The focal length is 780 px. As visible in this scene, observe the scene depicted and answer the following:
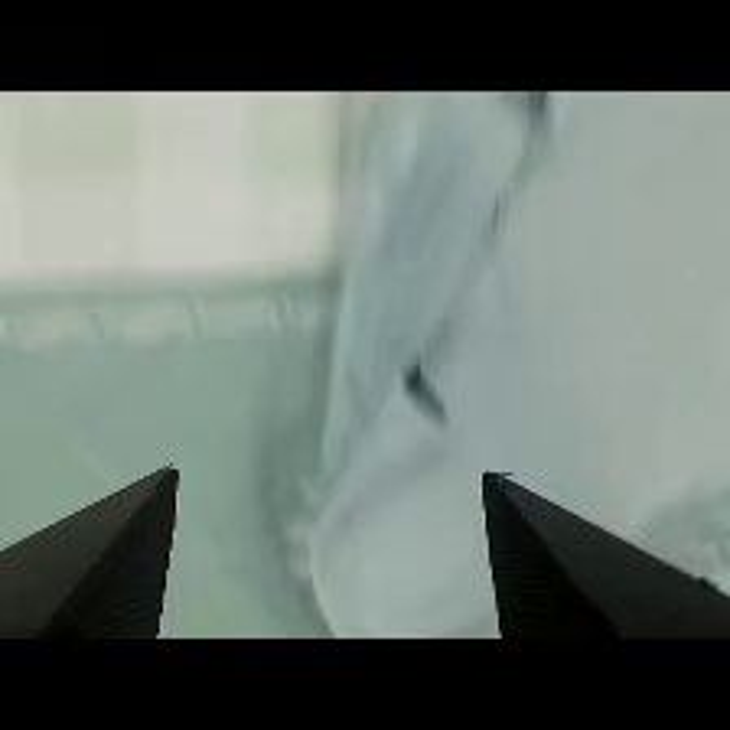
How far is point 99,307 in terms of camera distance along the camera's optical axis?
0.28 meters

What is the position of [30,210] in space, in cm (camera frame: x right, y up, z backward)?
(-10.4, 5.6, -26.2)

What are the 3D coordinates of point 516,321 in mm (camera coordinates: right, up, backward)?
(79, 25, -351)

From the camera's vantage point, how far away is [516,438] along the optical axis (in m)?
0.37

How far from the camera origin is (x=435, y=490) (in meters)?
0.36

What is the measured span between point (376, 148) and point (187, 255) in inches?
3.30

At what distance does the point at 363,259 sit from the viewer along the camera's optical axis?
31.4cm

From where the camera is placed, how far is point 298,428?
32.7 cm

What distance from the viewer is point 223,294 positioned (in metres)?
0.30

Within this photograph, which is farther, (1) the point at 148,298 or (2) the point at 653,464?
(2) the point at 653,464

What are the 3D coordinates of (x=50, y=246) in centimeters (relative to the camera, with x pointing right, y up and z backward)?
(-9.9, 4.5, -26.8)

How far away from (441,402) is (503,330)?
42 millimetres

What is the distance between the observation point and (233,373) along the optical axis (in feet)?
1.01

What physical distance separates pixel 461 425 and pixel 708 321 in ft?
0.47

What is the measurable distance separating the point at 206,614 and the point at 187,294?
0.14 meters

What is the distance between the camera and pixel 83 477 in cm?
29.8

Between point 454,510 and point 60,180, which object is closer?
point 60,180

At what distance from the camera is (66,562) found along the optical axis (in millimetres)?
84

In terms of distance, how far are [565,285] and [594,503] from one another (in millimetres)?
122

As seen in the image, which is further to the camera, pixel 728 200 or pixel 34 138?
pixel 728 200

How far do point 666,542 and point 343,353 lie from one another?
0.24 metres
